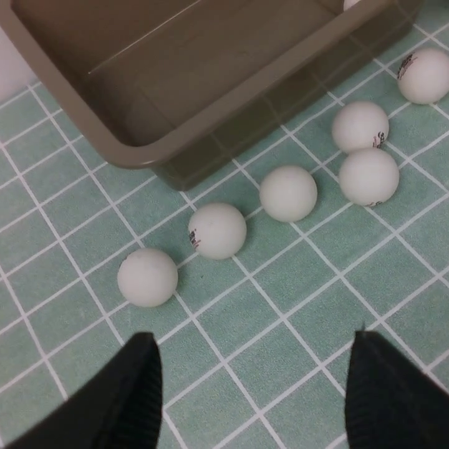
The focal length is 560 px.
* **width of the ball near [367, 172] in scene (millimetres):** 40
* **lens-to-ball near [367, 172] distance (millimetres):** 373
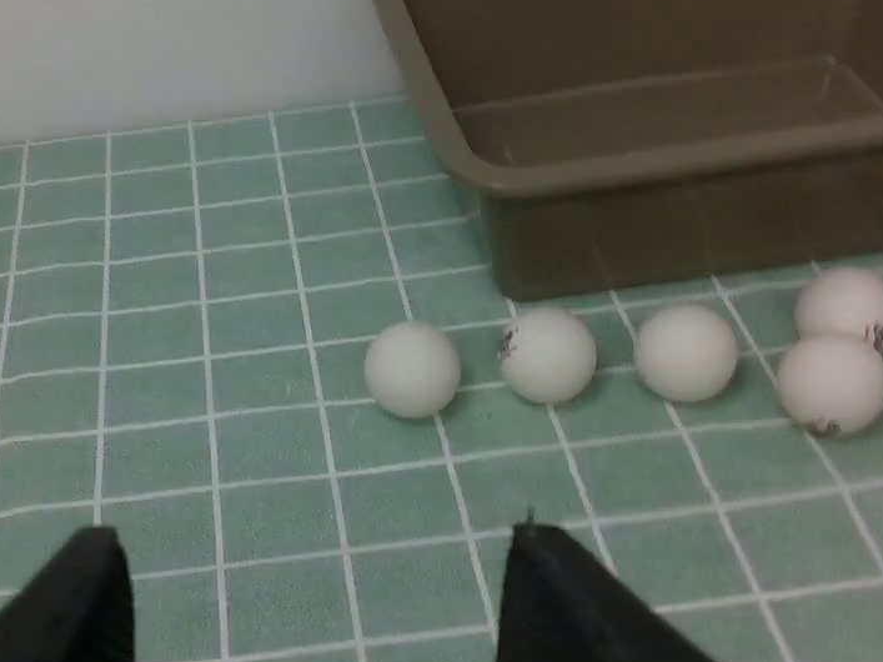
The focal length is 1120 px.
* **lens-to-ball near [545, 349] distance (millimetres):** 451
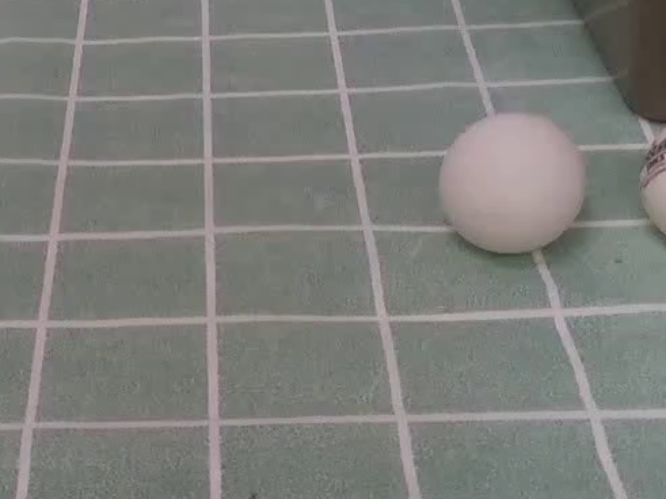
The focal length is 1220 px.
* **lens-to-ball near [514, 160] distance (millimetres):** 340
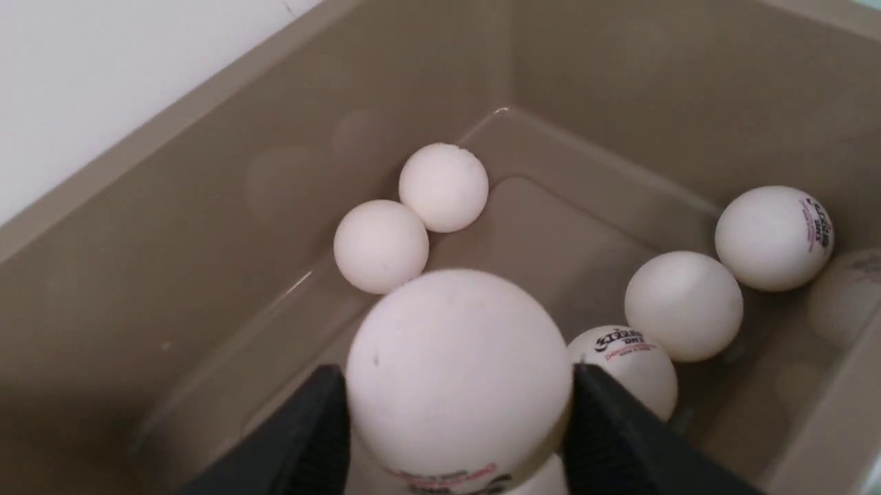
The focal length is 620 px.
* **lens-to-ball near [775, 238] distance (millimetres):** 227
